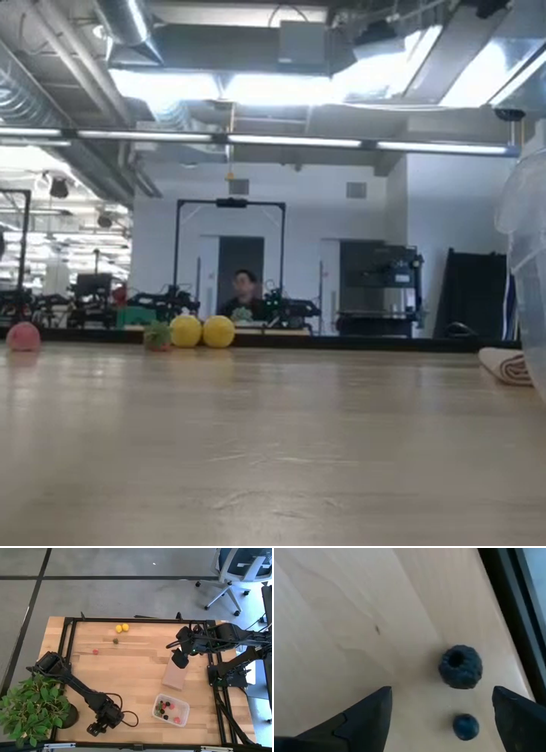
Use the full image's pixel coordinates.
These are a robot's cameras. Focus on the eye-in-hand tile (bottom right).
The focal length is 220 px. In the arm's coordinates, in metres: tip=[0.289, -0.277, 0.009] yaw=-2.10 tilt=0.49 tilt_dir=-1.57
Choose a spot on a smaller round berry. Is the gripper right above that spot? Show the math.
Smaller round berry: pixel (466, 727)
Spot straight below the gripper: (427, 692)
Offset right in the picture ≈ 0.023 m
Offset up in the picture ≈ -0.023 m
Picture right, in the arm's axes = (cos(yaw), sin(yaw)) = (cos(-2.10), sin(-2.10)) = (-0.505, -0.863)
Picture up, in the arm's axes = (-sin(yaw), cos(yaw)) = (0.863, -0.505)
Move = offset right × picture right + offset up × picture up = 0.023 × (-0.505, -0.863) + (-0.023) × (0.863, -0.505) = (-0.031, -0.008) m
New position = tip + move = (0.289, -0.277) + (-0.031, -0.008) = (0.258, -0.285) m
Length of the move = √((-0.031)² + (-0.008)²) = 0.032 m
Lined up (within 0.02 m)? 0.032 ≥ 0.02, so no
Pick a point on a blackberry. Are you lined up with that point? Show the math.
Blackberry: pixel (460, 667)
Spot straight below the gripper: (427, 692)
Offset right in the picture ≈ 0.013 m
Offset up in the picture ≈ 0.015 m
Picture right, in the arm's axes = (cos(yaw), sin(yaw)) = (cos(-2.10), sin(-2.10)) = (-0.505, -0.863)
Picture up, in the arm's axes = (-sin(yaw), cos(yaw)) = (0.863, -0.505)
Move = offset right × picture right + offset up × picture up = 0.013 × (-0.505, -0.863) + 0.015 × (0.863, -0.505) = (0.006, -0.019) m
New position = tip + move = (0.289, -0.277) + (0.006, -0.019) = (0.295, -0.296) m
Length of the move = √(0.006² + (-0.019)²) = 0.01992 m
Lined up (within 0.02 m)? 0.01992 < 0.02, so yes
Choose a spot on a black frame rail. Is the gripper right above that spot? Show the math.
Black frame rail: pixel (516, 623)
Spot straight below the gripper: (427, 692)
Offset right in the picture ≈ 0.066 m
Offset up in the picture ≈ 0.038 m
Picture right, in the arm's axes = (cos(yaw), sin(yaw)) = (cos(-2.10), sin(-2.10)) = (-0.505, -0.863)
Picture up, in the arm's axes = (-sin(yaw), cos(yaw)) = (0.863, -0.505)
Move = offset right × picture right + offset up × picture up = 0.066 × (-0.505, -0.863) + 0.038 × (0.863, -0.505) = (-0.001, -0.076) m
New position = tip + move = (0.289, -0.277) + (-0.001, -0.076) = (0.288, -0.353) m
Length of the move = √((-0.001)² + (-0.076)²) = 0.076 m
Lined up (within 0.02 m)? 0.076 ≥ 0.02, so no
